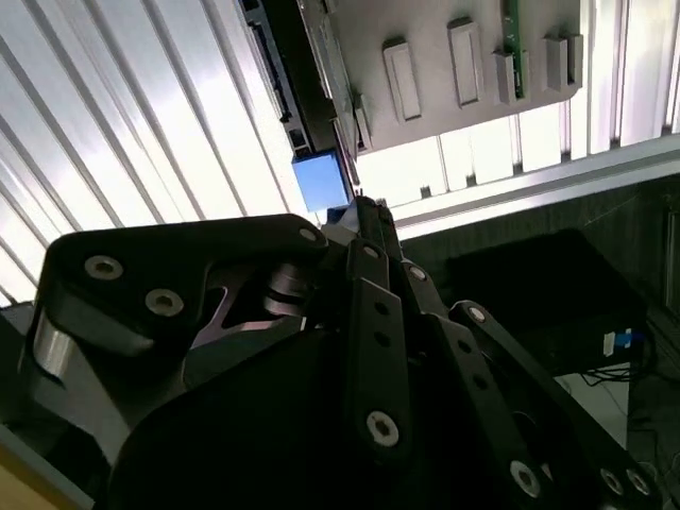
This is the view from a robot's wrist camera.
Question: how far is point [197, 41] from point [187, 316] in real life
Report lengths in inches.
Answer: 11.6 in

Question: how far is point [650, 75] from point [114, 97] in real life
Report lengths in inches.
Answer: 16.2 in

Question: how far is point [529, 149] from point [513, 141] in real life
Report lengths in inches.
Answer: 0.6 in

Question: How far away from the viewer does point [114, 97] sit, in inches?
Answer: 12.9 in

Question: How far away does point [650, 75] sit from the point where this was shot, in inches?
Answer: 12.3 in

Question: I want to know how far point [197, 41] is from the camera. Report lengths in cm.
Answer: 30.6 cm

